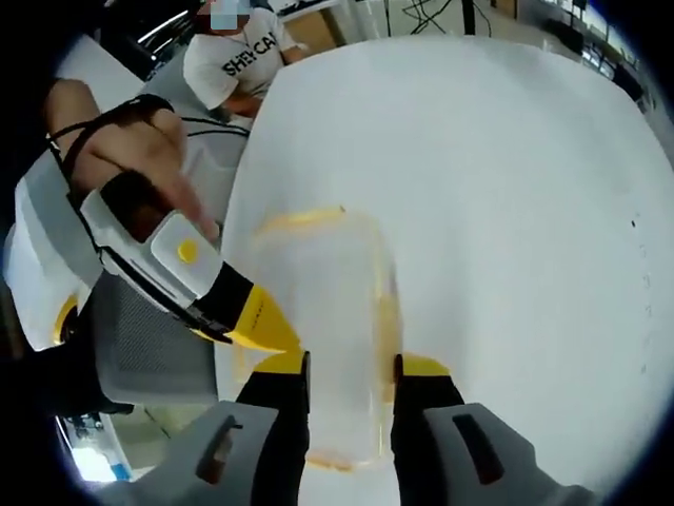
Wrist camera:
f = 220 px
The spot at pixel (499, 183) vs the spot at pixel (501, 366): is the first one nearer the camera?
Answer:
no
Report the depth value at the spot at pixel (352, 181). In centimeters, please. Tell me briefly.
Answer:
23.2 cm, roughly.
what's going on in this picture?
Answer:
a gripper with yellow-tipped fingers is over a clear, yellowish-edged rectangular item, with another hand-held gripper reaching in from the left and a person sitting in the background.
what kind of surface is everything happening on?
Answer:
it's a plain white tabletop with a rounded edge.
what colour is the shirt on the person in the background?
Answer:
white with dark lettering
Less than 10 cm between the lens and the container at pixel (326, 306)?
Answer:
no
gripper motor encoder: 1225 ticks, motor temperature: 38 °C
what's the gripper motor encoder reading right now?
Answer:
the gripper motor encoder reads 1225 ticks.
